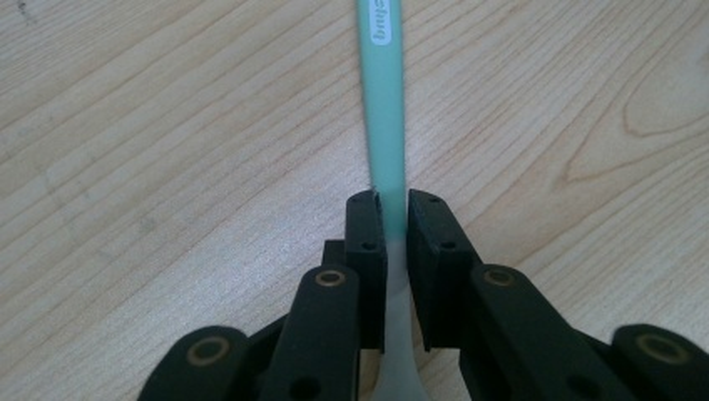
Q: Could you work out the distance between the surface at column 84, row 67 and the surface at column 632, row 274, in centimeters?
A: 19.6 cm
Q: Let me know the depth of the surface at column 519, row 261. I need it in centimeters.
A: 11.1 cm
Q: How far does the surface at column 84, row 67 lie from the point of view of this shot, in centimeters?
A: 13.0 cm
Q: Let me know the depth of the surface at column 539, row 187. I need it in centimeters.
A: 11.6 cm
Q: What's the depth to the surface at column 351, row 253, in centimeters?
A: 7.4 cm
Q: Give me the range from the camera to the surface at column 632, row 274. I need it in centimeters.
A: 10.9 cm
